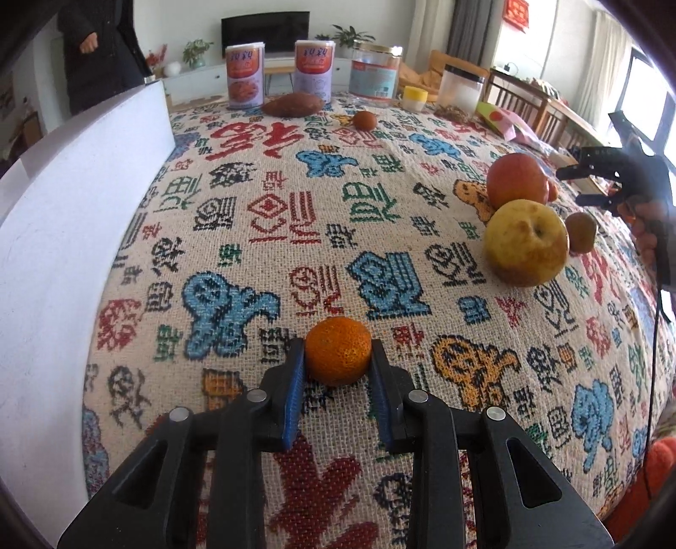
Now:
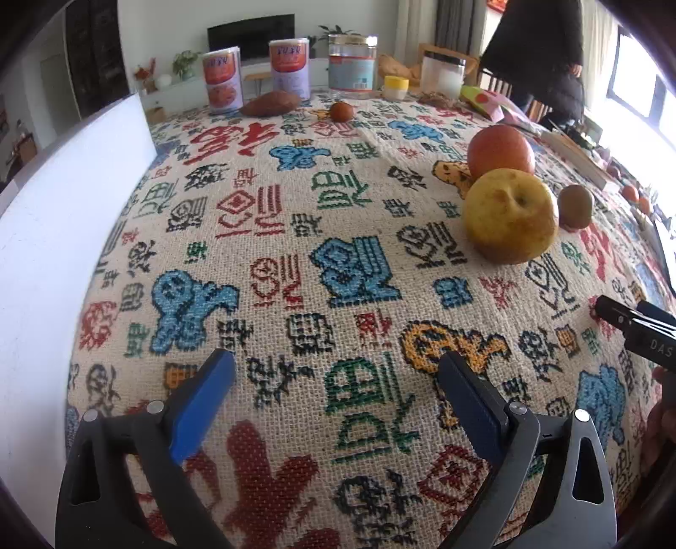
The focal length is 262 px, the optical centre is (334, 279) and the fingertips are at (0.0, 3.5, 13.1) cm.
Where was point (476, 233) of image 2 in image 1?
[497, 257]
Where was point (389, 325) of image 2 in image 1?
[421, 338]
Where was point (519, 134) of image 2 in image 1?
[534, 159]
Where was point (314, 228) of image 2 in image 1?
[349, 240]
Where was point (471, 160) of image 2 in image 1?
[491, 184]
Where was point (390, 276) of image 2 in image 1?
[421, 293]
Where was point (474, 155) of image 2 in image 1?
[494, 180]
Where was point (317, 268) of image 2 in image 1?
[354, 281]
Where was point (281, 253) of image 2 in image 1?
[319, 263]
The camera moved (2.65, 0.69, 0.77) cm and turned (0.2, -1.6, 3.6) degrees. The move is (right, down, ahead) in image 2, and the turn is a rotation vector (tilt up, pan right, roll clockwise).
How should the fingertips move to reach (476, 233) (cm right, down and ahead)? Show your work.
In image 1: (497, 257)
Lens distortion: too large to triangulate
Estimated depth ≈ 14.1 cm
Right of the camera ≈ 8.7 cm
Down from the camera ≈ -2.8 cm
From the fingertips = (right, down, depth) − fingertips = (8.7, -2.8, 14.1) − (0.0, 3.5, 13.1) = (8.7, -6.3, 1.0) cm
Would closing now pinch that exact spot? no
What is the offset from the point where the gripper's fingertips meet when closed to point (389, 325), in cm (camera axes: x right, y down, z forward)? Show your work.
In image 1: (421, 338)
Lens distortion: too large to triangulate
Estimated depth ≈ 12.7 cm
Right of the camera = (x − centre x) × depth ÷ focal length = (389 − 334) × 12.7 ÷ 262 = 2.7 cm
Down from the camera = (y − centre y) × depth ÷ focal length = (325 − 279) × 12.7 ÷ 262 = 2.2 cm
From the fingertips = (right, down, depth) − fingertips = (2.7, 2.2, 12.7) − (0.0, 3.5, 13.1) = (2.7, -1.3, -0.4) cm
Would closing now pinch that exact spot? maybe
